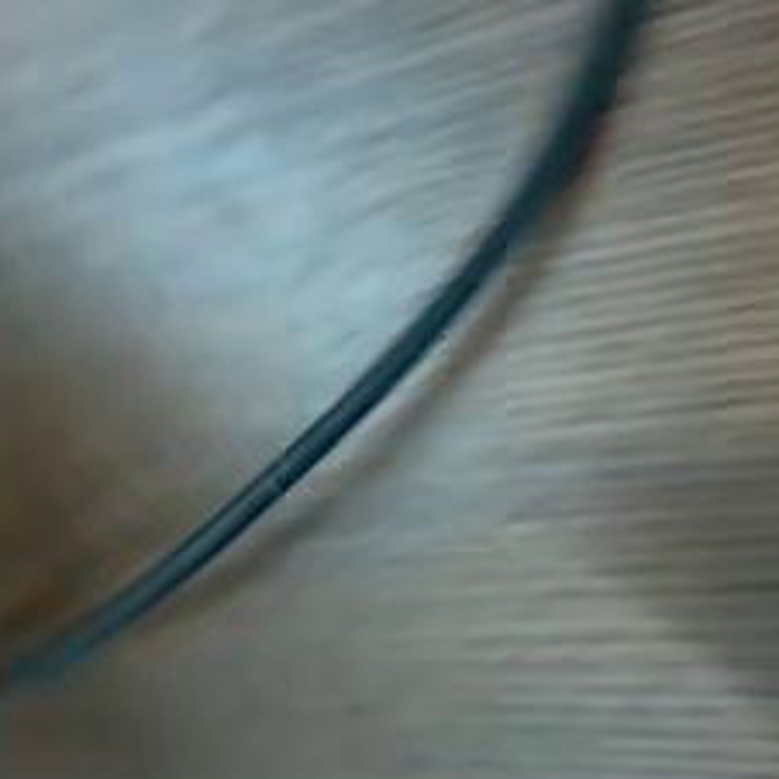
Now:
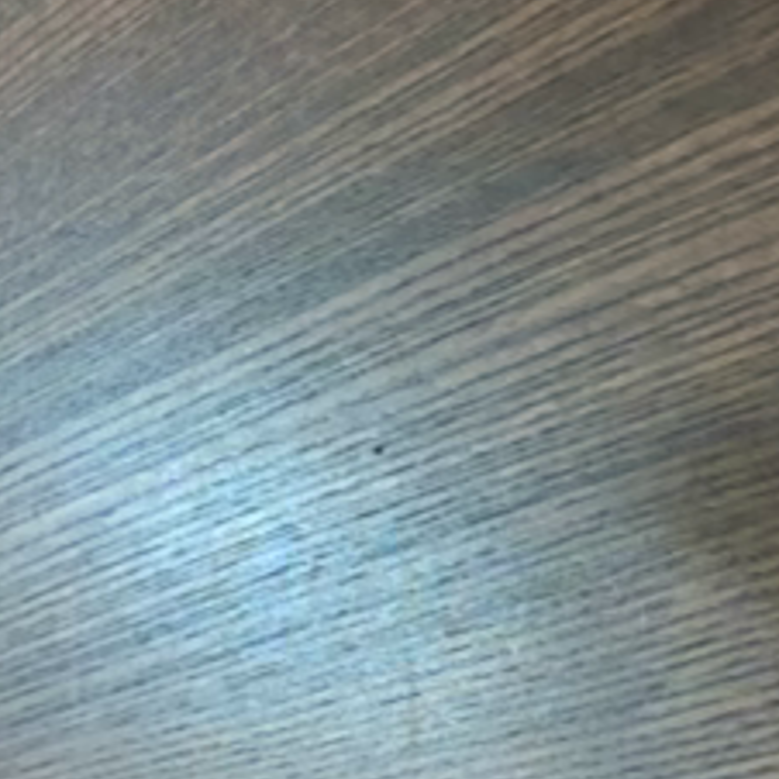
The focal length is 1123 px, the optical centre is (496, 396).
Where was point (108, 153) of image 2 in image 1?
out of view
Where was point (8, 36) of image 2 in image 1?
out of view
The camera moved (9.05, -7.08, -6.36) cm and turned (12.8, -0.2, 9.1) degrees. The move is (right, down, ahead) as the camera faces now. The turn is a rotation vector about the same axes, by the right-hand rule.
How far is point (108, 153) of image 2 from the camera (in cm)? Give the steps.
Match in image 1: out of view, so can't triangulate
Depth ≈ 18.5 cm
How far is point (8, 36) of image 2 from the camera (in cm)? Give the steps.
Match in image 1: out of view, so can't triangulate
Depth ≈ 19.3 cm
